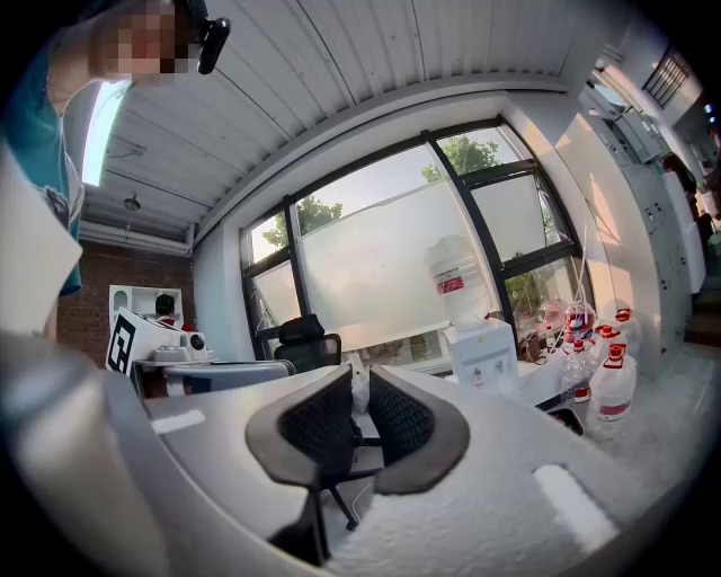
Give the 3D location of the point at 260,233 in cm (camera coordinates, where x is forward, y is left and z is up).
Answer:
(203.9, 131.6, 67.9)

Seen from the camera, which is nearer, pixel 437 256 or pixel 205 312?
pixel 437 256

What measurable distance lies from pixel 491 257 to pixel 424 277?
0.548 m

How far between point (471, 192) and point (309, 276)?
5.652 ft

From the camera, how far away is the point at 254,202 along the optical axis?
170.4 cm

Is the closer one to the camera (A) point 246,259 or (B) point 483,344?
(B) point 483,344

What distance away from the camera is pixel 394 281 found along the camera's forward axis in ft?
4.631

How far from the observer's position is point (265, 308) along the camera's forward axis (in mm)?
1968

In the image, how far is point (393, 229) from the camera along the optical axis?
1433mm

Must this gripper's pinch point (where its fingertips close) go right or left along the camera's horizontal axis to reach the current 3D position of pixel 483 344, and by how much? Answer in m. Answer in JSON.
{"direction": "right", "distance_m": 0.557}

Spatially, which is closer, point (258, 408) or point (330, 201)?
point (258, 408)

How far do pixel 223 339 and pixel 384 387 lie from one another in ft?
7.864

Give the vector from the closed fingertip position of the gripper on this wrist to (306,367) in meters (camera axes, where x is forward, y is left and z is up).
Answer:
(0.957, 0.350, -0.512)

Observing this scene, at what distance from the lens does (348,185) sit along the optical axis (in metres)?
1.611

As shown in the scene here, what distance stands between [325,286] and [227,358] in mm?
1538

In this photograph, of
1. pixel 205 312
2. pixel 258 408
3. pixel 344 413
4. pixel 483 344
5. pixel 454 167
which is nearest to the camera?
pixel 258 408

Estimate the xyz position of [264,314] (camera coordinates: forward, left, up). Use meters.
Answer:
(1.982, 1.210, -0.384)

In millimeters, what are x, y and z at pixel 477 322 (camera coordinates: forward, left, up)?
(694, -547, -178)

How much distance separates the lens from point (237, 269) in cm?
192.2

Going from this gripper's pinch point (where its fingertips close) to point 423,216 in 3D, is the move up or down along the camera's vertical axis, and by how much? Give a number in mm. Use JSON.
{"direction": "up", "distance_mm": 632}

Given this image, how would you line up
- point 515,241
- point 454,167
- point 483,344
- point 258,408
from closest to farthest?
point 258,408 → point 483,344 → point 515,241 → point 454,167

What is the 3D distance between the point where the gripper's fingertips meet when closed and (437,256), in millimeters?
792

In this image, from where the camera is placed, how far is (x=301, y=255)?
1730 millimetres

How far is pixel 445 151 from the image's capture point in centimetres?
132.7

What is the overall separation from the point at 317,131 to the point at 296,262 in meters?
1.296

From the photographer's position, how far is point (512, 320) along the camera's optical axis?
3.310 ft

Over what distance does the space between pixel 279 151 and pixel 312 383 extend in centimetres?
209.7
